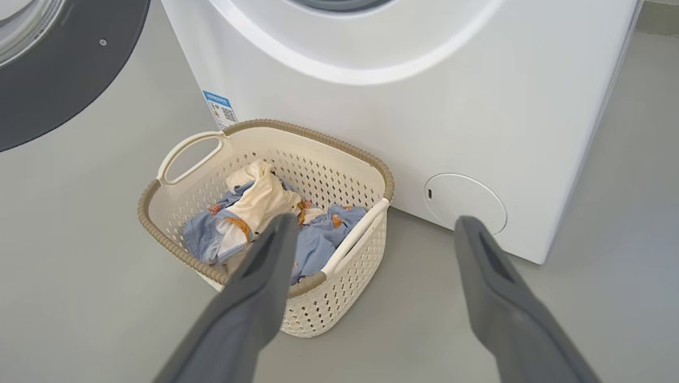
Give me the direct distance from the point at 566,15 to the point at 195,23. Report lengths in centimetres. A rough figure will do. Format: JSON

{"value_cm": 46}

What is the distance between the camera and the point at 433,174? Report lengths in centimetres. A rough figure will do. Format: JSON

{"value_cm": 46}

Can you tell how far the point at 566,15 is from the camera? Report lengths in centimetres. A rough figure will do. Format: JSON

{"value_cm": 26}

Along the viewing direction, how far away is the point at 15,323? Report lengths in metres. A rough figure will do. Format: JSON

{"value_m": 0.56}

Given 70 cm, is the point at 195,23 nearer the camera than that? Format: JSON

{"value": true}

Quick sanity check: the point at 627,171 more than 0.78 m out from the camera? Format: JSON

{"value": false}

